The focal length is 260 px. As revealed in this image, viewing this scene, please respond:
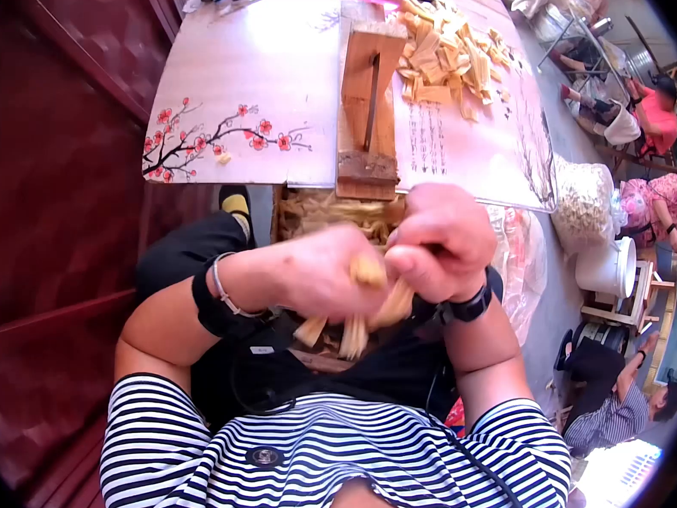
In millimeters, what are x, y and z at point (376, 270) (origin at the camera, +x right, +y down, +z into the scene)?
(27, 11, 184)

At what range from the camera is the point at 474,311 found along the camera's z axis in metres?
0.23

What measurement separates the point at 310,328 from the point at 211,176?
0.599 feet

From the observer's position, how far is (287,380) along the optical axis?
1.247ft

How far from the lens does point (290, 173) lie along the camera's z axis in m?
0.26

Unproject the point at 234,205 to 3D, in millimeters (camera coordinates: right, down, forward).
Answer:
(-272, -126, 640)

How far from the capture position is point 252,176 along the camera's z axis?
9.88 inches

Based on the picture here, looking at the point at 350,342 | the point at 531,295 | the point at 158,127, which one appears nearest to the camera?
the point at 350,342

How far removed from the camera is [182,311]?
220mm

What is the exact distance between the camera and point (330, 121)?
0.26m

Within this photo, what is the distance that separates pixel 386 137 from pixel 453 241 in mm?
154

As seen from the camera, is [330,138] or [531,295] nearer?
[330,138]

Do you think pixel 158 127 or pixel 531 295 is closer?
pixel 158 127

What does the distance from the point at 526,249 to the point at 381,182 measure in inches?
20.79

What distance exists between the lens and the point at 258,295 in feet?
0.62

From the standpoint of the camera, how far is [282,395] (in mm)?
353

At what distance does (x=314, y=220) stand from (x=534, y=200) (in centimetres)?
40.2

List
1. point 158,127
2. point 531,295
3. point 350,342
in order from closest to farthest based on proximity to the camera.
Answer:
point 350,342
point 158,127
point 531,295

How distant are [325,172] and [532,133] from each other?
1.179 ft

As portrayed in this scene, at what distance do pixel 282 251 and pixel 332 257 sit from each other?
0.121ft

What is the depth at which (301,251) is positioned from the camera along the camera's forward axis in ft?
0.60

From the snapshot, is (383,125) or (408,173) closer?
(383,125)

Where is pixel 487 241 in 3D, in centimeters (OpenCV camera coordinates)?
(9.7, -0.7, 15.0)
